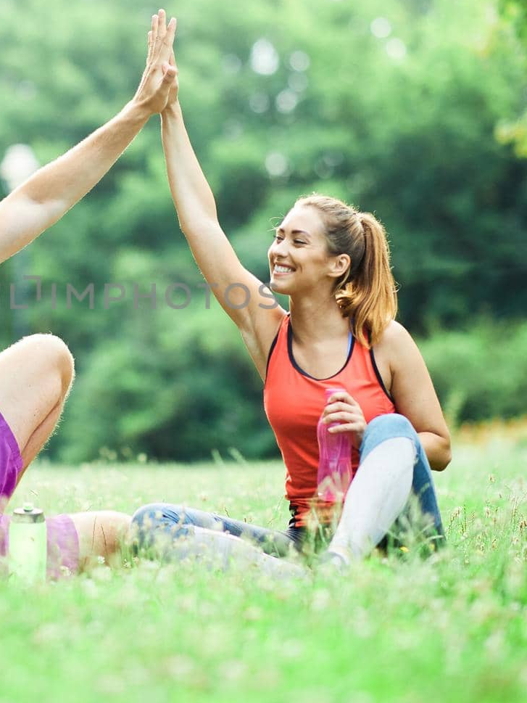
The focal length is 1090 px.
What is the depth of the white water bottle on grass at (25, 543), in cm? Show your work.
Opposite edges: (27, 505), (27, 581)
Real size ~ 27.6 cm
Size in the image = 581 - 505 = 76 px
Distance from the camera = focal length * real size / size in the image = 1090 * 27.6 / 76 = 395.8 cm
